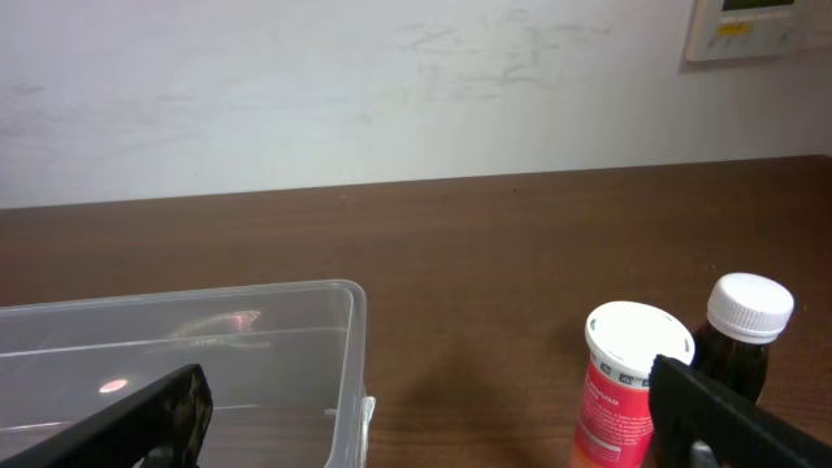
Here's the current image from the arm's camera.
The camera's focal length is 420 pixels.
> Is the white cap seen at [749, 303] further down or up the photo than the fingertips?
up
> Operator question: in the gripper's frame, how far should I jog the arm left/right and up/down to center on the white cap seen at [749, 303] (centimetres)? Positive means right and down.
[15.4, 3.8]
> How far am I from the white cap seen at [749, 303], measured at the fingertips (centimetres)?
18.3
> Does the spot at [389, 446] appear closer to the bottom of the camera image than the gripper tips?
yes
